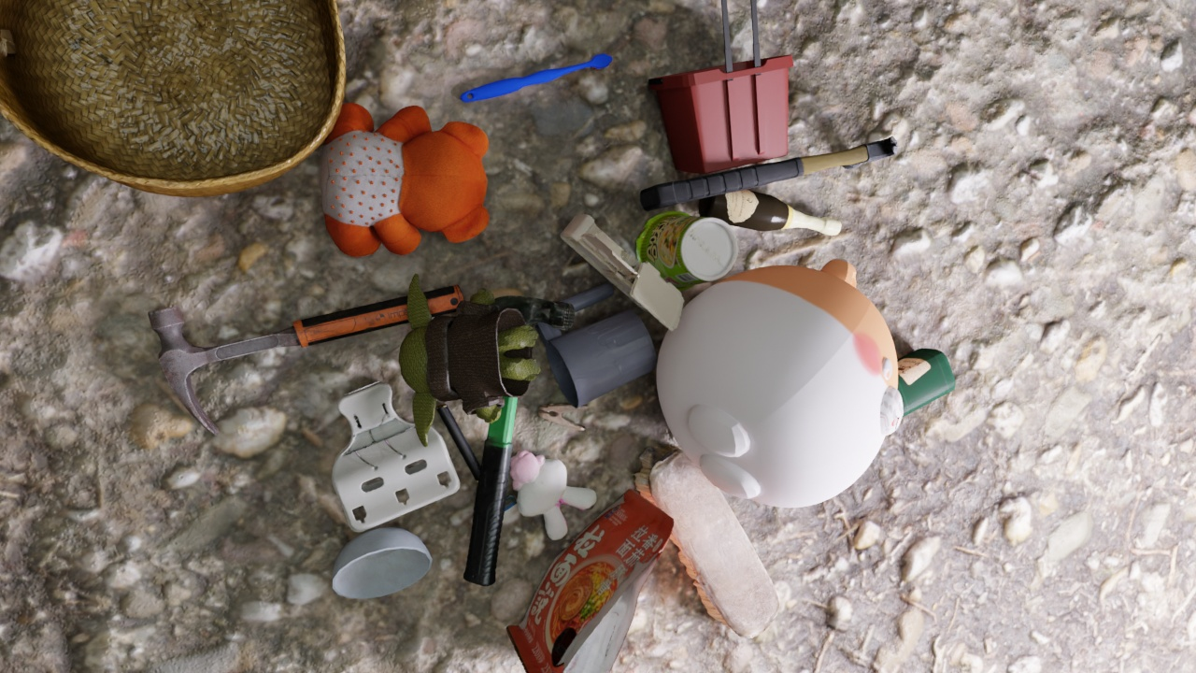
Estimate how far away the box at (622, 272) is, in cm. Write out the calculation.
Edge pixels: (568, 223), (681, 315)
Actual size ≈ 15.8 cm
Apparent size = √((681 - 568)² + (315 - 223)²) = 146 px
Focal length ≈ 860 px
Depth = focal length · actual size / apparent size = 860 · 15.8 / 146 = 93.1 cm
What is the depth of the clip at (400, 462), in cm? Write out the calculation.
Edge pixels: (356, 389), (408, 512)
Actual size ≈ 14.7 cm
Apparent size = √((408 - 356)² + (512 - 389)²) = 134 px
Depth = focal length · actual size / apparent size = 860 · 14.7 / 134 = 94.3 cm
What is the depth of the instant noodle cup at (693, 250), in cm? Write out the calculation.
Edge pixels: (635, 250), (738, 250)
Actual size ≈ 11.9 cm
Apparent size = 738 - 635 = 103 px
Depth = focal length · actual size / apparent size = 860 · 11.9 / 103 = 99.4 cm
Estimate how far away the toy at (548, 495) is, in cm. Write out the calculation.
Edge pixels: (521, 451), (587, 509)
Actual size ≈ 10.2 cm
Apparent size = √((587 - 521)² + (509 - 451)²) = 88 px
Depth = focal length · actual size / apparent size = 860 · 10.2 / 88 = 99.7 cm
